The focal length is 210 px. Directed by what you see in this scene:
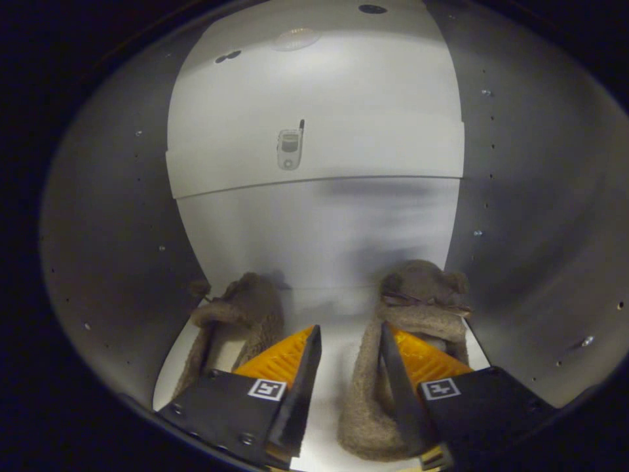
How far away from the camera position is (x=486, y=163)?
12.1 cm

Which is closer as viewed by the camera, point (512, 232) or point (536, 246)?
point (536, 246)

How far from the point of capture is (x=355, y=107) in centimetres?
16.7

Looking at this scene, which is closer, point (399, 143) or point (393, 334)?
point (393, 334)

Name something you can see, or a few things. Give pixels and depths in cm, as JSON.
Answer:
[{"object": "white shelf", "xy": [334, 308], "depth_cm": 22.8}, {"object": "shoe cabinet", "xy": [523, 216], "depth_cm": 8.7}]

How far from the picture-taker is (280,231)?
0.794ft

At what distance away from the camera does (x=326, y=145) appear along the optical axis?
0.622 feet

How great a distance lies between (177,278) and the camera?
0.776 feet

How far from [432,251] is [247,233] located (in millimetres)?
220

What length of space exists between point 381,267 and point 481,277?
121mm

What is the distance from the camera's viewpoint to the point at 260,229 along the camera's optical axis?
24.5 centimetres

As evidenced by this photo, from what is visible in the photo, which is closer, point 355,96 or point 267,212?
point 355,96

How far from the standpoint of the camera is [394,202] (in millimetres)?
205

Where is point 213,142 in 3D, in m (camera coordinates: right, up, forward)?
(-0.118, 0.118, 0.200)

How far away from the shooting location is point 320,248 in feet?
0.806

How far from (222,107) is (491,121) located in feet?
0.844

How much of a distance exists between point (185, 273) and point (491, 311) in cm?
35.2

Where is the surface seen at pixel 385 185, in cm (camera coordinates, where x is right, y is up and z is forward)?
(6.8, 5.8, 19.8)
